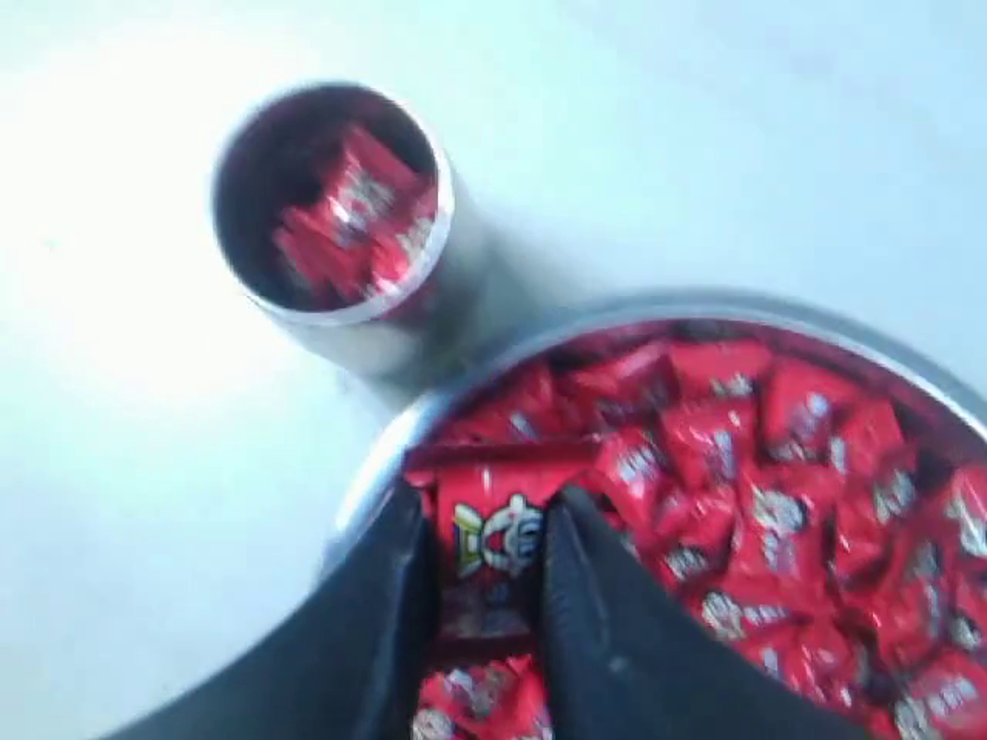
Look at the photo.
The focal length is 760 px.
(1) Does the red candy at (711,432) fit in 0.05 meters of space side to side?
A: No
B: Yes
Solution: B: Yes
